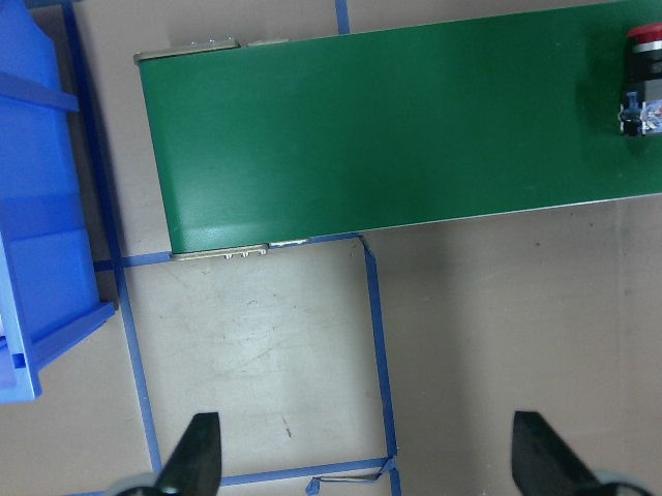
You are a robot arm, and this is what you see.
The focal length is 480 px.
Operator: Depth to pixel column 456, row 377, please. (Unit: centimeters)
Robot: 48.0 centimeters
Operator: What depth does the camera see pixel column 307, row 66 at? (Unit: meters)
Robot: 0.367 meters
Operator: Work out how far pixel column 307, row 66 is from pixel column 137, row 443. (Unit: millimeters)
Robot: 399 millimeters
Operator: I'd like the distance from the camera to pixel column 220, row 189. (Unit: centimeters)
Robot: 38.0 centimeters
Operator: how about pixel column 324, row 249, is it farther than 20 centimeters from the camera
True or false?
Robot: True
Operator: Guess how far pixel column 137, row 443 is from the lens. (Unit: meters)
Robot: 0.485 meters
